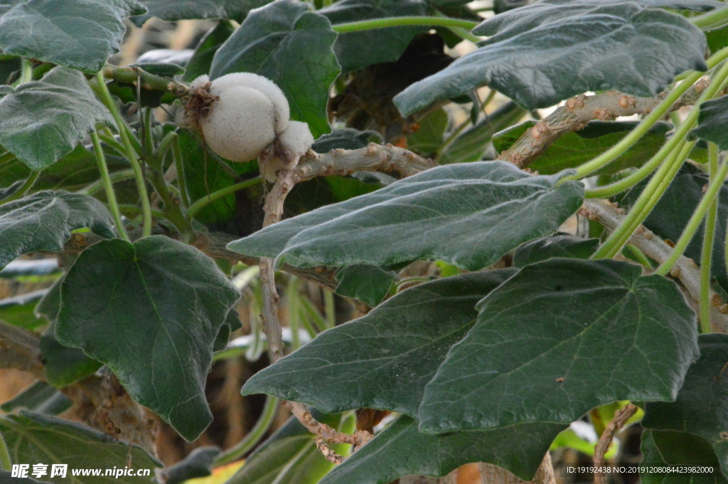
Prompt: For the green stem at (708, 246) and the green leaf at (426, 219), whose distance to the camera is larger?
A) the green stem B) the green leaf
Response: A

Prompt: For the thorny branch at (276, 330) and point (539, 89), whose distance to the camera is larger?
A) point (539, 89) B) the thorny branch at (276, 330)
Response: B

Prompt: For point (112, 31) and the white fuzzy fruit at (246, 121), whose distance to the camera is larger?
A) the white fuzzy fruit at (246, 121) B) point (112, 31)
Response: A

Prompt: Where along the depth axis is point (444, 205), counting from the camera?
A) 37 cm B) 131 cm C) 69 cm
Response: A

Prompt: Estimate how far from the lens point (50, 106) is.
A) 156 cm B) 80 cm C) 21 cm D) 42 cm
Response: D

